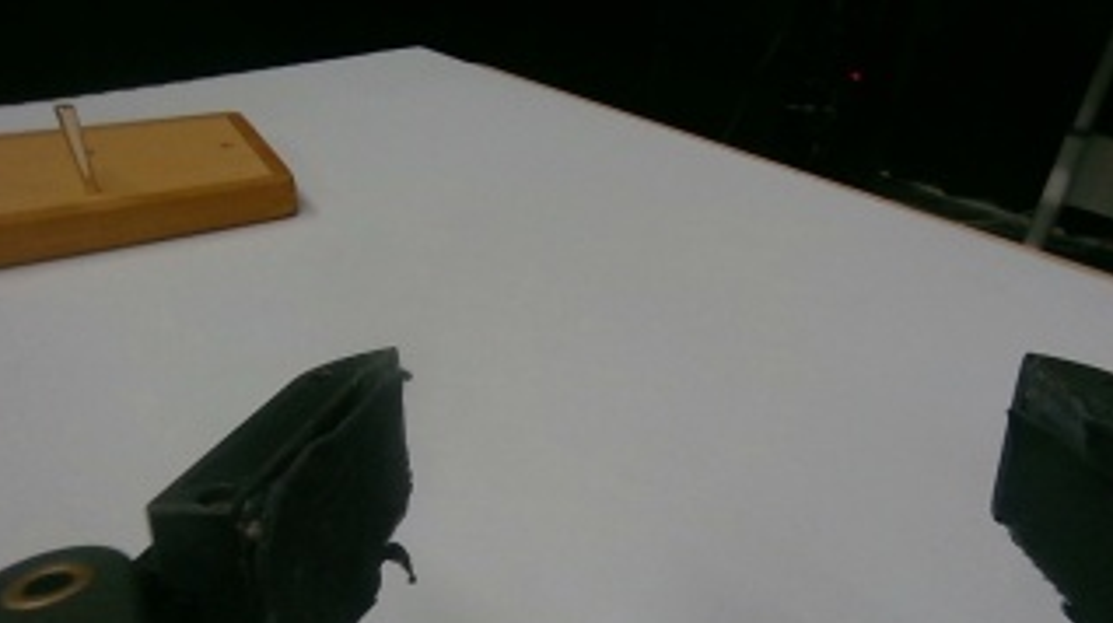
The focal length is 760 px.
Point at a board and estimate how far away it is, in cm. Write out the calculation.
Pixel: (78, 194)
Edges: (68, 105), (93, 250)
Span in pixels = sqrt((93 - 68)^2 + (250 - 105)^2) = 147 px
True span: about 6.3 cm
Depth = focal length * true span / span in pixels = 760 * 6.3 / 147 = 32.6 cm
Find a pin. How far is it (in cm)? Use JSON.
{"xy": [71, 145], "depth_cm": 33.5}
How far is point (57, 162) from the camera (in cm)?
37.6
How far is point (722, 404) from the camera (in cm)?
29.3
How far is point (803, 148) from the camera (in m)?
2.03
